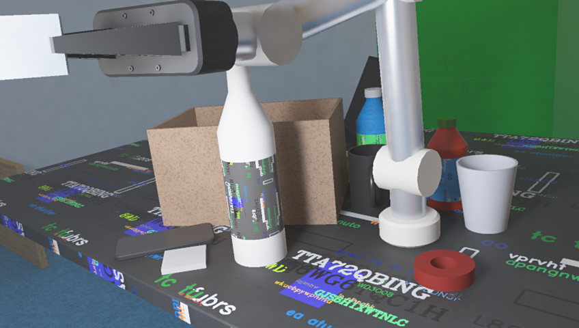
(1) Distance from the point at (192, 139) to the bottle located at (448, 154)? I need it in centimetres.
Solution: 40.6
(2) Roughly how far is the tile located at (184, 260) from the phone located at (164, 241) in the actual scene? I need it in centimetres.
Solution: 8.5
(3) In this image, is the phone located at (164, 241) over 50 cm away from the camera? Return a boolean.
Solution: true
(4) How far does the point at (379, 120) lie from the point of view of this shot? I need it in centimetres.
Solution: 88.6
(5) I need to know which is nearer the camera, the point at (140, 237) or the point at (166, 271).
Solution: point at (166, 271)
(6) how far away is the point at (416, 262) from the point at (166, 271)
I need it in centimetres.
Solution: 33.5
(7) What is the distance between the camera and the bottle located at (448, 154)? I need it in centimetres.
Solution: 79.4
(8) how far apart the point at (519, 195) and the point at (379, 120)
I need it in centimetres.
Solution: 26.4
